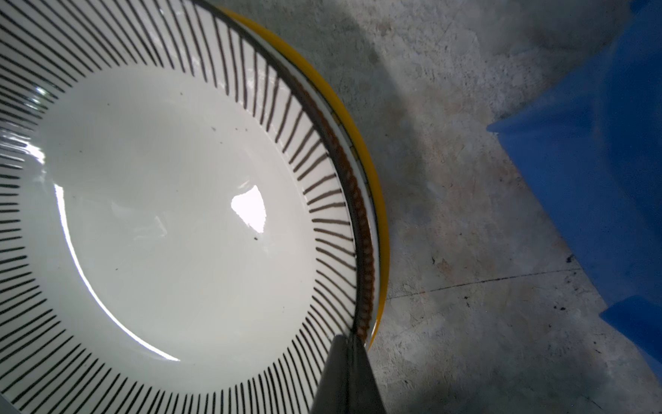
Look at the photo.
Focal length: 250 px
Measured from the camera, the point at (336, 258) is 10.2 cm away.
In camera coordinates, the point at (107, 211) has a depth of 13.5 cm.
Looking through the camera, the point at (216, 109) is about 10.8 cm away.
Looking through the camera, the point at (232, 287) is about 13.0 cm away.
In camera coordinates, the point at (199, 132) has a depth of 11.4 cm.
The estimated depth of the point at (125, 100) from the camera is 11.5 cm.
The real-world distance between the point at (107, 211) and the point at (336, 258) is approximately 12.1 cm.
